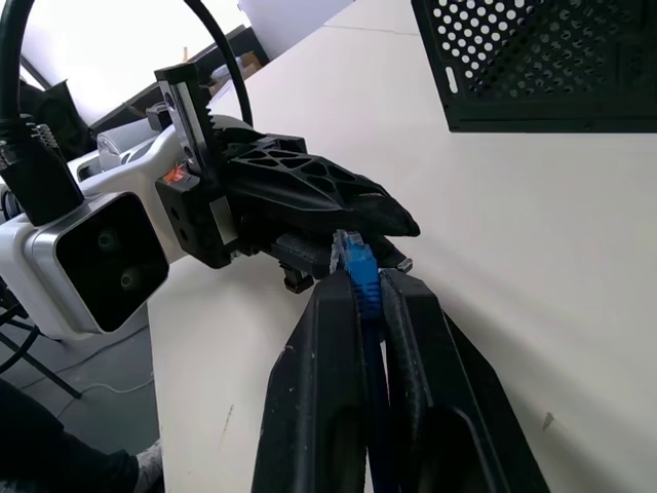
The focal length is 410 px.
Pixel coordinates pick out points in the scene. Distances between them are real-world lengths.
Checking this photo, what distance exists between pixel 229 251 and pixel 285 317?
82 millimetres

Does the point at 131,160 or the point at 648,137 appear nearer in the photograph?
the point at 131,160

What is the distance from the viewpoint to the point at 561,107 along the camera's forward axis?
0.24 metres

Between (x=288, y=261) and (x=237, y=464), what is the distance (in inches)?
4.47

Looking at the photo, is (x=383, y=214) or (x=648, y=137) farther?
(x=648, y=137)

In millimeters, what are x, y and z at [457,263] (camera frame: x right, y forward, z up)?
(71, 215, -9)

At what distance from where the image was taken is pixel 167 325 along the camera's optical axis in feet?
0.98

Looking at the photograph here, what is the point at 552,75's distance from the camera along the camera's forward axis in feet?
0.76

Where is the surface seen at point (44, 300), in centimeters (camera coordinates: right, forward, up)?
(-9.7, 13.9, -1.9)

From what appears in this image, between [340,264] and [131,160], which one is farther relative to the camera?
[131,160]

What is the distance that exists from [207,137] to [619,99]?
0.22 meters

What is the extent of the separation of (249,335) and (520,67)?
0.23m

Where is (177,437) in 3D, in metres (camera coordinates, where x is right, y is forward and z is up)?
(-0.082, 0.225, -0.107)

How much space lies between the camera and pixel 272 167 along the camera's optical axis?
0.484 ft

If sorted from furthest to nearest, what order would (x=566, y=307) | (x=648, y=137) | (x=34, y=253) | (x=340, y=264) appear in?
(x=648, y=137), (x=566, y=307), (x=34, y=253), (x=340, y=264)

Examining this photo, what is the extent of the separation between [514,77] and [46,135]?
246 millimetres

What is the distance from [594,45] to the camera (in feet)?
0.68

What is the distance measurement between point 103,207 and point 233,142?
0.205 feet

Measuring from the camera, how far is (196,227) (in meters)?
0.16

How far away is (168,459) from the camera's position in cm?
21.7

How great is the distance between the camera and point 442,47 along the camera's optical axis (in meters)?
0.25

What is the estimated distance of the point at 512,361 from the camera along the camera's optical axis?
17.0cm

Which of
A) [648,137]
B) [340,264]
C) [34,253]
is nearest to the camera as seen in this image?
[340,264]
